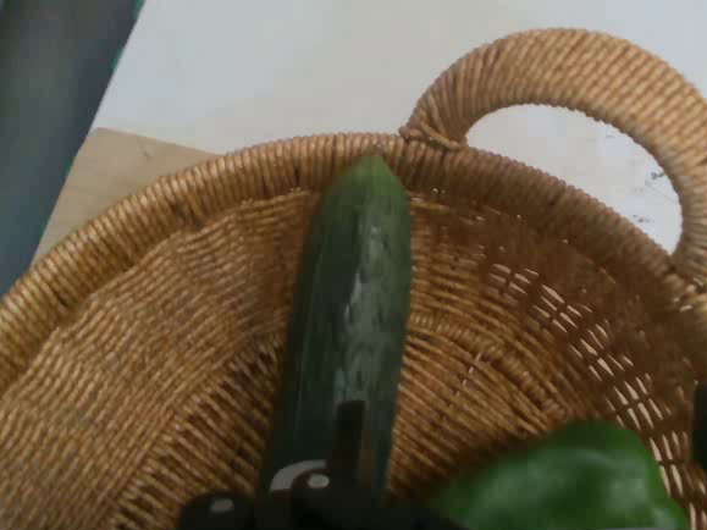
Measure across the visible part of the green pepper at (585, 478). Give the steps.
Real size ~ 6.6 cm
Edges: (445, 486), (662, 474)
Size in the image = sqrt((662 - 445)**2 + (486 - 474)**2) = 217 px
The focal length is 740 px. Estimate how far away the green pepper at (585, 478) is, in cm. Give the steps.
Distance = focal length * real size / size in the image = 740 * 6.6 / 217 = 22.5 cm
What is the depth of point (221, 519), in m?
0.117
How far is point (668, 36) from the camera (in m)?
0.344
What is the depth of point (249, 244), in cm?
28.6
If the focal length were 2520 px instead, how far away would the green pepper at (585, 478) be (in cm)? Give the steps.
Distance = focal length * real size / size in the image = 2520 * 6.6 / 217 = 76.6 cm
